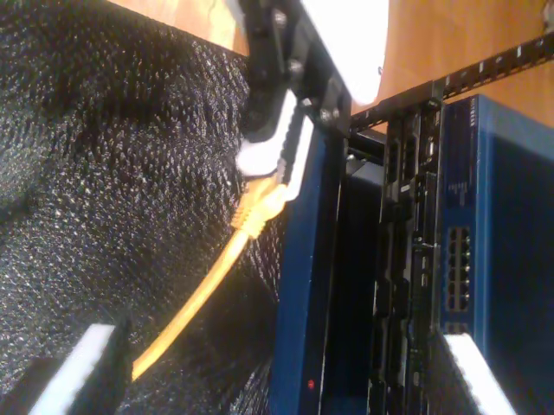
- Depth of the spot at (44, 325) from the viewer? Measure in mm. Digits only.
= 505
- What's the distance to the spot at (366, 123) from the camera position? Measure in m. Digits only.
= 0.742
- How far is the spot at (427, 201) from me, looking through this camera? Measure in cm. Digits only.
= 57.5
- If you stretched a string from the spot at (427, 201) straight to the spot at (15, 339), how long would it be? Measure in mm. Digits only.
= 432
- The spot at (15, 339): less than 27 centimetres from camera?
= No
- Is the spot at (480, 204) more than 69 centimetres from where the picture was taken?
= No
